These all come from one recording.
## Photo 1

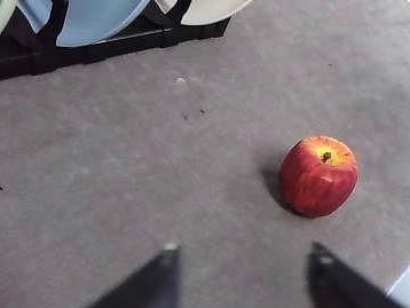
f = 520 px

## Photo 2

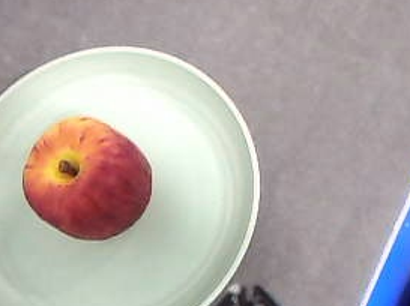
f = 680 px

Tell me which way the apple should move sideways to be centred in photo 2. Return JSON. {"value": "right"}
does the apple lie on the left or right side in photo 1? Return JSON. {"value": "right"}
